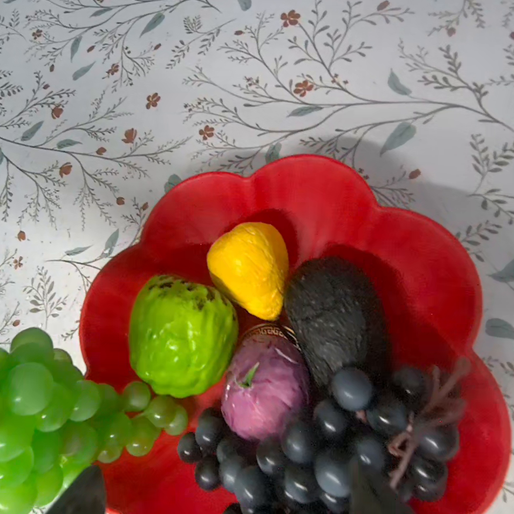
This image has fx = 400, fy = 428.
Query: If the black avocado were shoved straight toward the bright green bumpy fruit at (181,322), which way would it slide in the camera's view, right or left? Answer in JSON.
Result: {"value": "left"}
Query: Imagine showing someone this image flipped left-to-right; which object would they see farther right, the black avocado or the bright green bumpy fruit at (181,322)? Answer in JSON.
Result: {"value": "the bright green bumpy fruit"}
